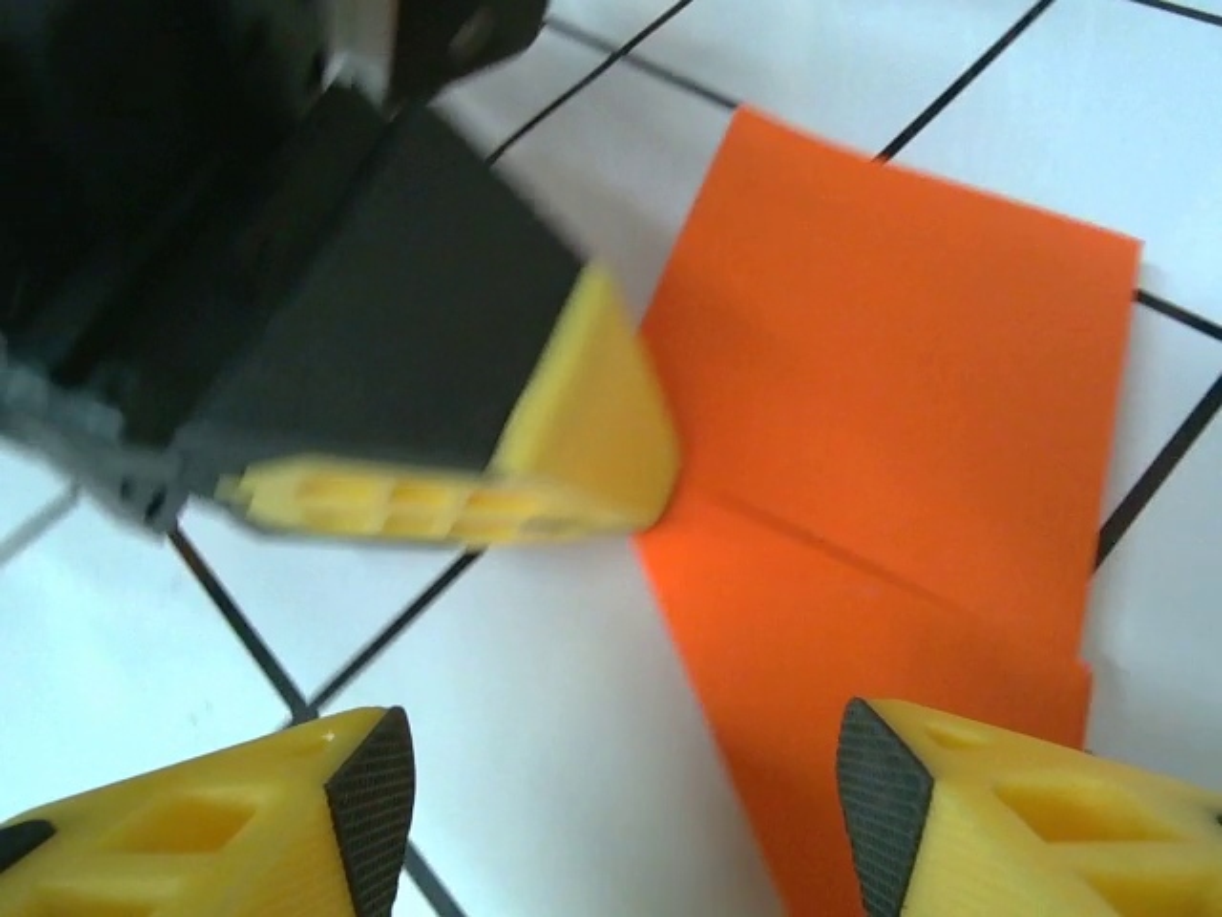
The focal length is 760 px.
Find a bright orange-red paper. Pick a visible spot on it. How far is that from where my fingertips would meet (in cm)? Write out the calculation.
Where the fingertips would meet: pixel (627, 745), depth ≈ 9.3 cm
Bright orange-red paper: pixel (888, 344), depth ≈ 17.4 cm
Forward = object depth − fingertip depth = 17.4 − 9.3 = 8.1 cm
Right of the fingertips ≈ 6.2 cm
Down from the fingertips ≈ -6.3 cm
Straight-line distance = √(forward² + right² + down²) = √(8.1² + 6.2² + (-6.3)²) = 12.0 cm
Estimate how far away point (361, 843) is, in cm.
7.9
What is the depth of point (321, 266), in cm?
9.2
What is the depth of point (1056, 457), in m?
0.156
